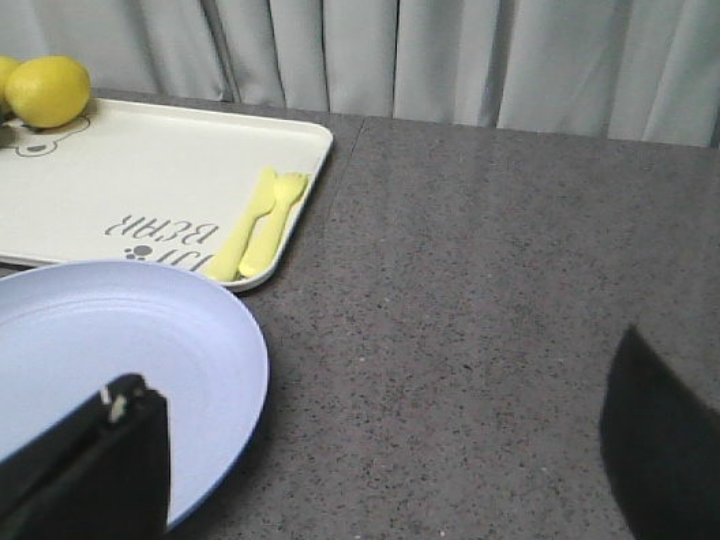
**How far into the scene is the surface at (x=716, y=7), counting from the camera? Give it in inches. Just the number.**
24

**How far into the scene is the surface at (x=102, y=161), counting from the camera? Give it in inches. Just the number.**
24

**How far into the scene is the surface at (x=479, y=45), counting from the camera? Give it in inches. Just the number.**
26

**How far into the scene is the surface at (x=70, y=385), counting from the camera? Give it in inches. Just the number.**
16

